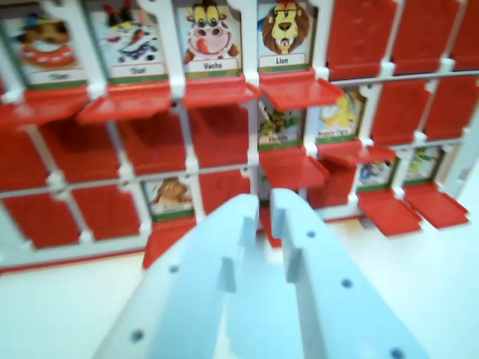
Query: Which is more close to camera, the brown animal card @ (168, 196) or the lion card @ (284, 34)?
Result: The lion card
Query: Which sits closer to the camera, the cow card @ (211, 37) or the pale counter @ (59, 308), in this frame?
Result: The cow card
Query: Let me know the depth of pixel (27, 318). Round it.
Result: 15 centimeters
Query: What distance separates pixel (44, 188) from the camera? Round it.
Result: 12 centimeters
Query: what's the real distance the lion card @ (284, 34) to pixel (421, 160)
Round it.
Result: 12 centimeters
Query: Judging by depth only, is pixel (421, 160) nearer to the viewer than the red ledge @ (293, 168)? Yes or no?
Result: No
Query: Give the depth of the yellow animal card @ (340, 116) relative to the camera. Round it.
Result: 14 centimeters
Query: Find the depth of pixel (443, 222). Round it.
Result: 15 centimeters
